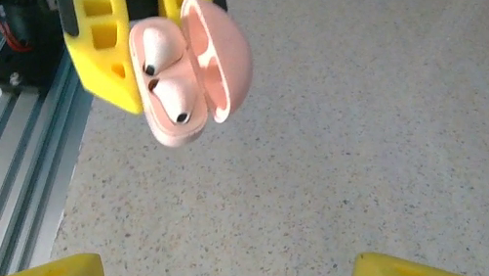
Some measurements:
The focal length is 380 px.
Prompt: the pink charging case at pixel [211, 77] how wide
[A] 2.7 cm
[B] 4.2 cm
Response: B

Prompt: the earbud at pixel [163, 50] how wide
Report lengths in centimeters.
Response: 1.3 cm

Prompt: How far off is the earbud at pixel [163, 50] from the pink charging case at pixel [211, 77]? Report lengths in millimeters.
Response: 19 mm

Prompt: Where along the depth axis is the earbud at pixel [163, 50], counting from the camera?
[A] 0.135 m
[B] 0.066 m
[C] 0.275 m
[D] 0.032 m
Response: A

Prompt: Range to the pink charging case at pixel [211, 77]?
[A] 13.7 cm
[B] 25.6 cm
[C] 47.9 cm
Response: A

